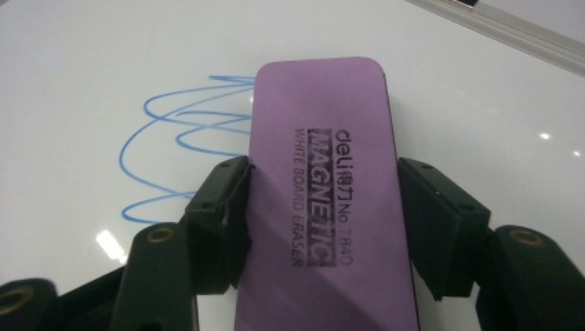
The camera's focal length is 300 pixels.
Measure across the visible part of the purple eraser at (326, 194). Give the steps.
Actual size ≈ 4.2 cm
Edge pixels: (250, 194), (399, 194)
Size in pixels = 399 − 250 = 149 px
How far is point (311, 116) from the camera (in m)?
0.09
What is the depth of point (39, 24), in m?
0.19
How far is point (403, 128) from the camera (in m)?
0.13
